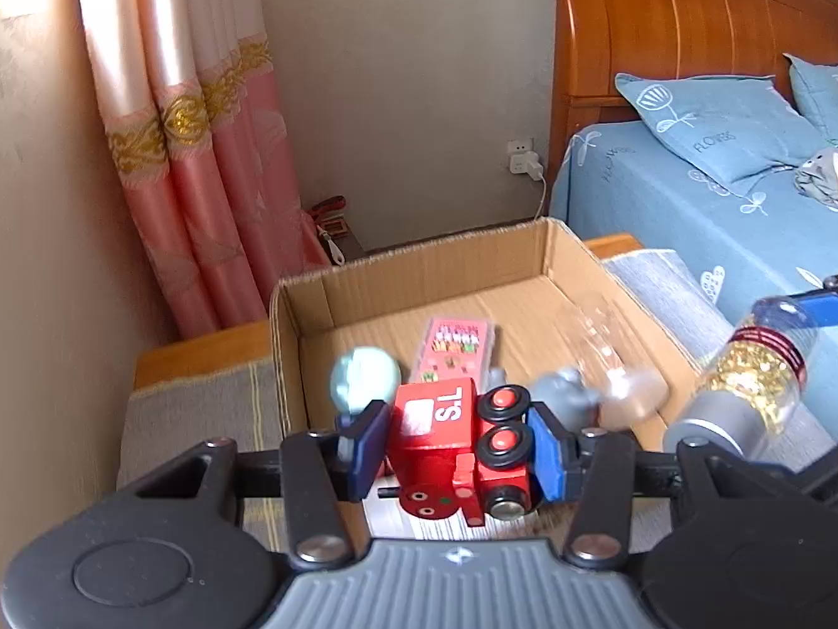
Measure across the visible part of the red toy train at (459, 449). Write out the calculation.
Physical span ~ 4.0 cm
Edges: (459, 509), (460, 378)
Apparent span = sqrt((460 - 459)**2 + (509 - 378)**2) = 131 px
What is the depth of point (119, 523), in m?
0.054
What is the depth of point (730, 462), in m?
0.083
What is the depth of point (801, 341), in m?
0.154
